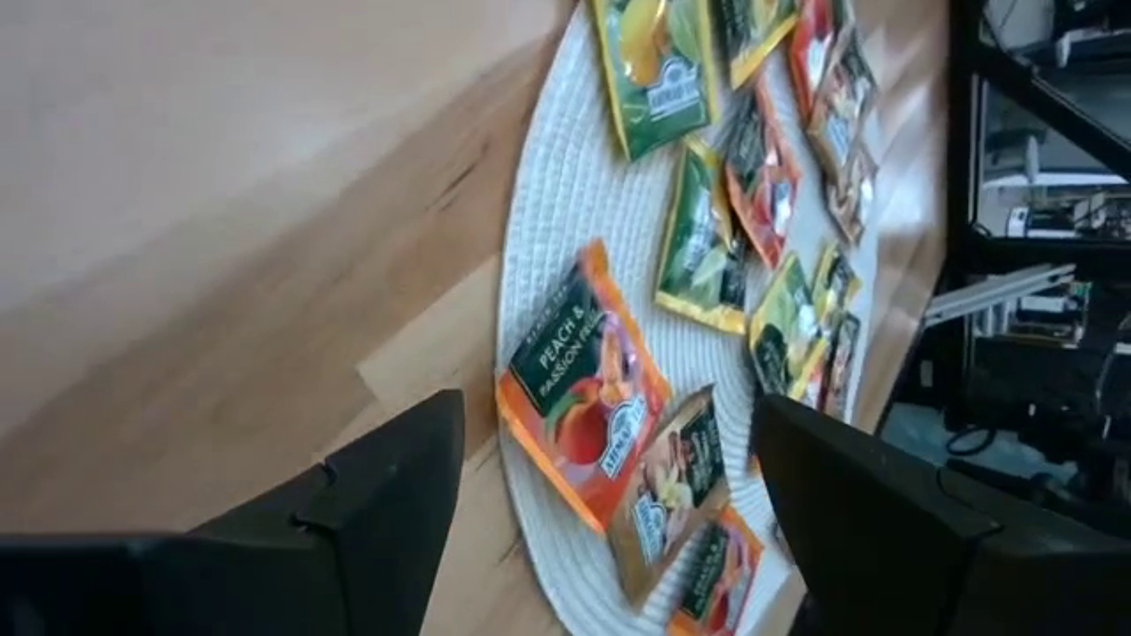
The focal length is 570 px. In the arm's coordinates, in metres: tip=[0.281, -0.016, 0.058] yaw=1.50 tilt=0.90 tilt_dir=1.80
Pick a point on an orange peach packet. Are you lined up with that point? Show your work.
Orange peach packet: pixel (578, 384)
Spot straight below the gripper: (438, 382)
Error right in the image ≈ 0.047 m
Error up in the image ≈ -0.007 m
Image right, in the arm's axes = (cos(yaw), sin(yaw)) = (cos(1.50), sin(1.50)) = (0.071, 0.997)
Image up, in the arm's axes = (-sin(yaw), cos(yaw)) = (-0.997, 0.071)
Move = error right × image right + error up × image up = 0.047 × (0.071, 0.997) + (-0.007) × (-0.997, 0.071) = (0.010, 0.046) m
Goal = tip + move = (0.281, -0.016) + (0.010, 0.046) = (0.291, 0.030) m
Distance to move = √(0.010² + 0.046²) = 0.047 m
Lined up (within 0.02 m)? 0.047 ≥ 0.02, so no
